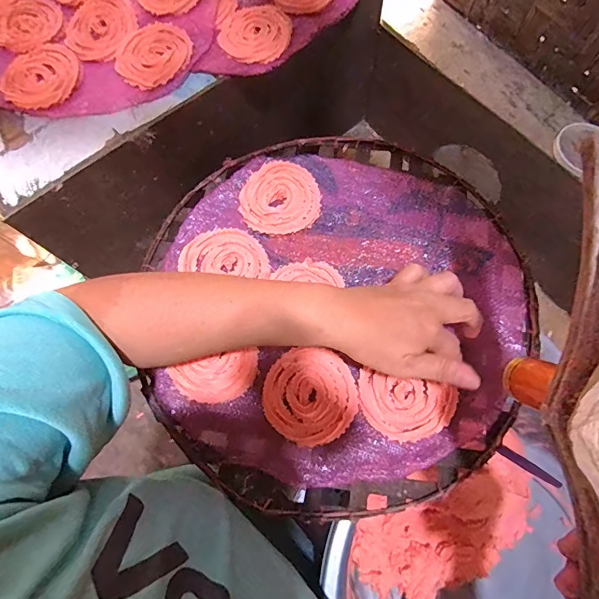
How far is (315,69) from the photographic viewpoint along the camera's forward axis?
1.703 feet

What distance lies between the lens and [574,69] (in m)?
0.56

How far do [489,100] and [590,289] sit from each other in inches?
20.02

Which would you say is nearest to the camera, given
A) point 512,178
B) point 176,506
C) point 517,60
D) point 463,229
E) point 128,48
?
point 176,506

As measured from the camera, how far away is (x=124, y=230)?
52.1 centimetres

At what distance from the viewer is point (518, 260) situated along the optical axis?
0.40 metres

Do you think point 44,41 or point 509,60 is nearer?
point 44,41

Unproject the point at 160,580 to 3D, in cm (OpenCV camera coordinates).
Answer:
(-8.1, 16.4, 23.4)

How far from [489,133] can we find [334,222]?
30.0 centimetres

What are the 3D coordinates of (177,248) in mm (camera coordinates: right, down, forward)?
(-128, -54, 421)

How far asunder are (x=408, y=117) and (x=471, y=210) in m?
0.24

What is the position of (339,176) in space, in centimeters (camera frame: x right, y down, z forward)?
(4.4, -13.5, 44.1)

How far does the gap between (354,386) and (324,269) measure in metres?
0.12

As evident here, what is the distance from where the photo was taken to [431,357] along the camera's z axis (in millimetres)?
304

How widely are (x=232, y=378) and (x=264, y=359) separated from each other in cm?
3.4

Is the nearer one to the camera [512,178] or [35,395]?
[35,395]

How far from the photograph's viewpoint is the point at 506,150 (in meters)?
0.55

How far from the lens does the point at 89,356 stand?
0.26 metres

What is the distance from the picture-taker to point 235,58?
45.1 cm

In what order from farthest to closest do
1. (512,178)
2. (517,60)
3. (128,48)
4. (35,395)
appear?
(517,60), (512,178), (128,48), (35,395)

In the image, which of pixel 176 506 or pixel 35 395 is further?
pixel 176 506

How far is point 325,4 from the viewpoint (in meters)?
0.47

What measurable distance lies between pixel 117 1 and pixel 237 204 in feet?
0.97
